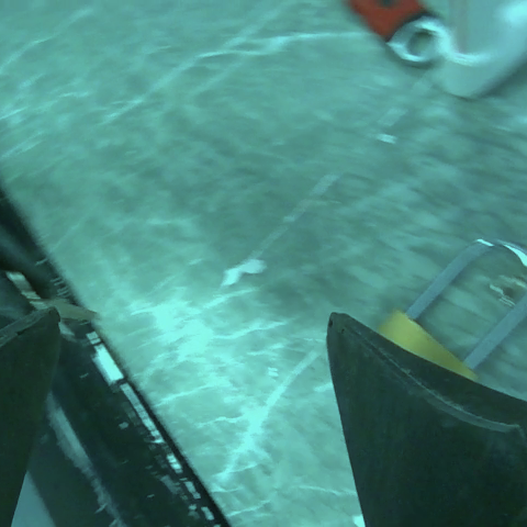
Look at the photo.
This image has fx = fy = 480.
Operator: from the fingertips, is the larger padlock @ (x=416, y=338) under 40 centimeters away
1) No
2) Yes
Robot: 2)
